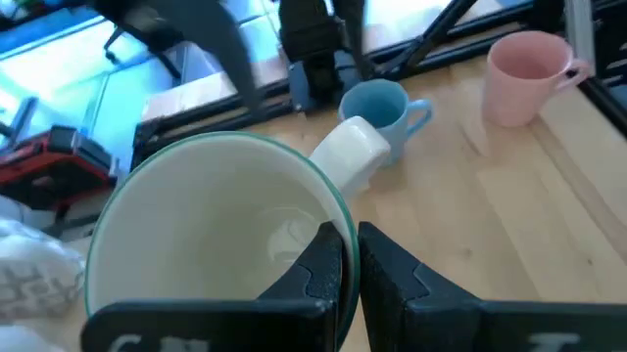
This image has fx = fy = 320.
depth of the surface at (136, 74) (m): 2.42
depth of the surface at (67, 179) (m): 1.70
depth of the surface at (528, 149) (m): 0.43
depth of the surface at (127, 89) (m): 2.34
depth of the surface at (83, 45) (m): 2.86
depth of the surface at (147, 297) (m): 0.12
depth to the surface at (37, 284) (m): 0.27
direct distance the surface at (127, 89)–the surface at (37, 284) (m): 2.50
